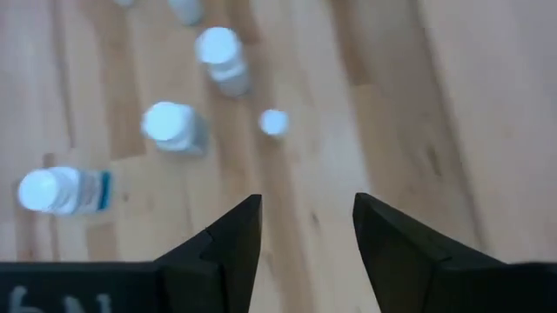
Suppose the image is rotated 180 degrees. Which of the small white-capped bottle at pixel (218,43) or the pale round cap at pixel (273,120) would end up nearer the bottom edge?
the small white-capped bottle
Judging by the camera image, is 'the gripper is not to the left of the small white-capped bottle at pixel (218,43)' false or true?
true
Exchanging the pale round cap at pixel (273,120) with the tiny white-capped bottle at pixel (172,125), does the pale round cap at pixel (273,120) travel toward the image's right or left side?
left
With the gripper at the image centre, which of its sides is less likely to bump the tiny white-capped bottle at pixel (172,125), left or right?
right
